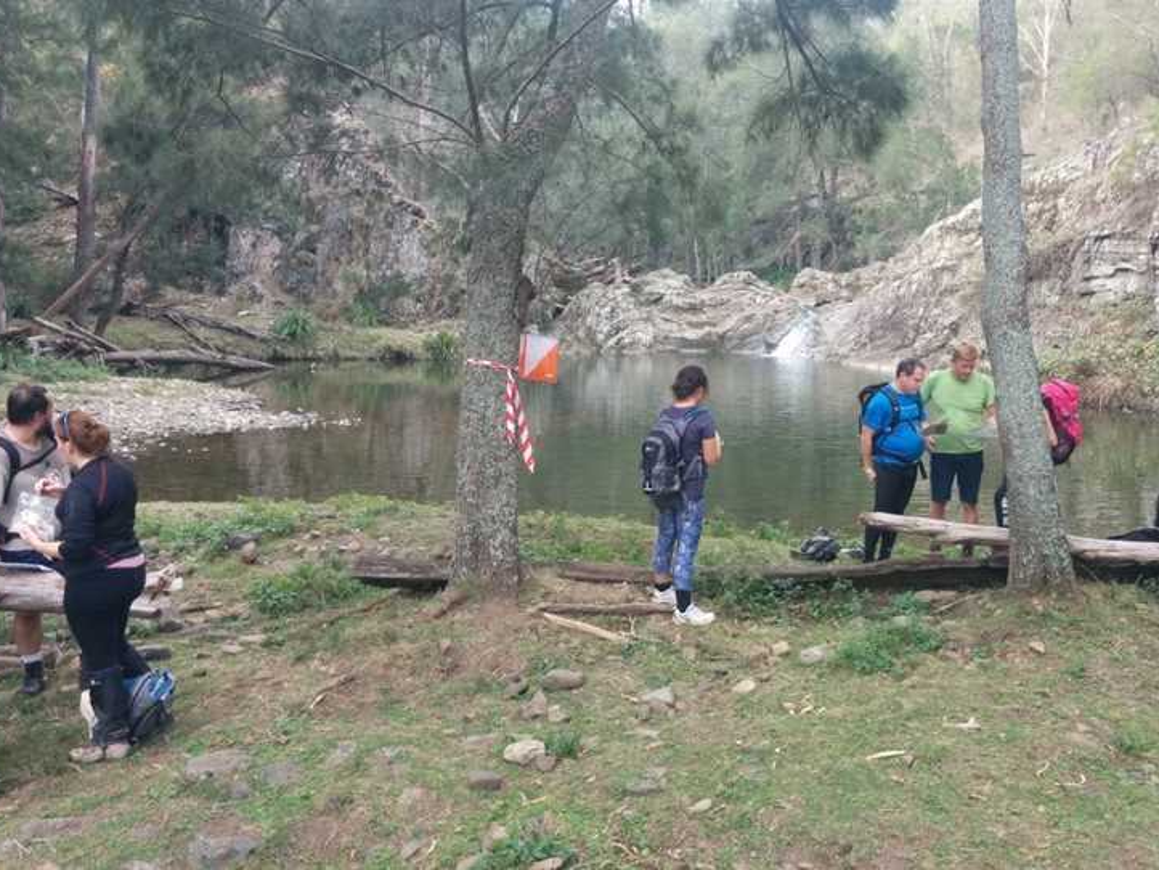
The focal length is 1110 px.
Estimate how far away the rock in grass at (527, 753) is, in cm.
545.3
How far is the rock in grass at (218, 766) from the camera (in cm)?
557.8
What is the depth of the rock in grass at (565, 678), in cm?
639.5
